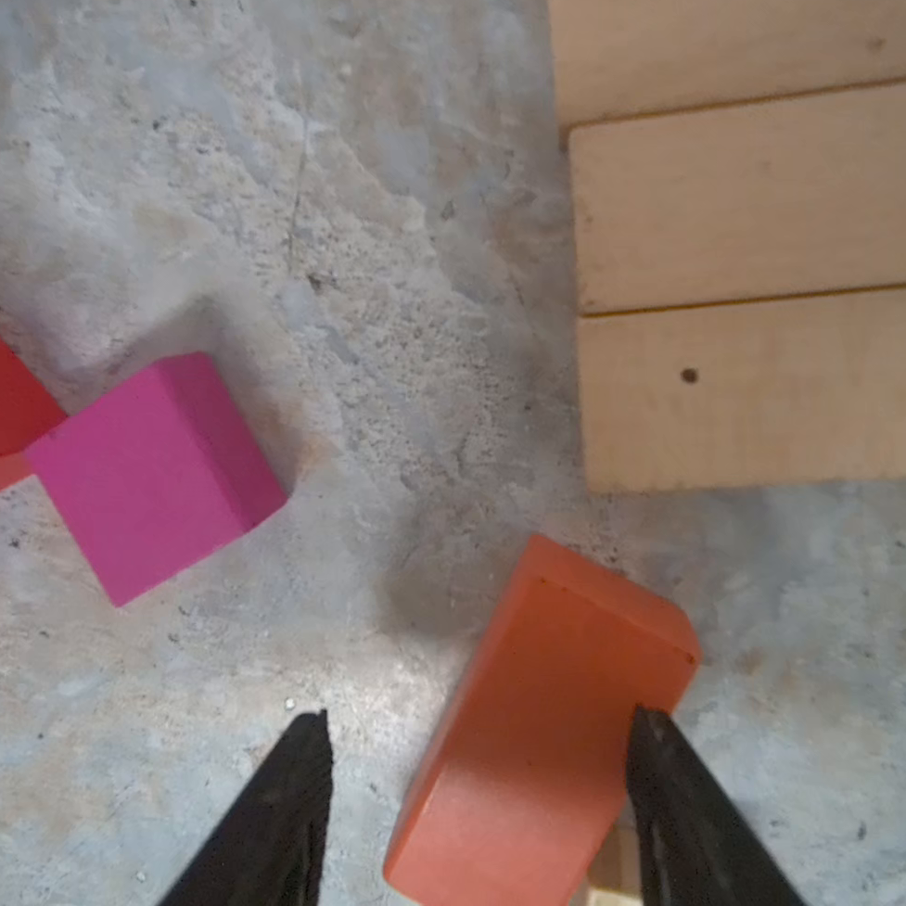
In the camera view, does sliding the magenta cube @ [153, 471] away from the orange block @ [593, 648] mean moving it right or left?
left
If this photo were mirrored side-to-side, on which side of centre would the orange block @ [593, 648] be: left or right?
left
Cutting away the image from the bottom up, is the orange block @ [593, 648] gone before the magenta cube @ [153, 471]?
yes
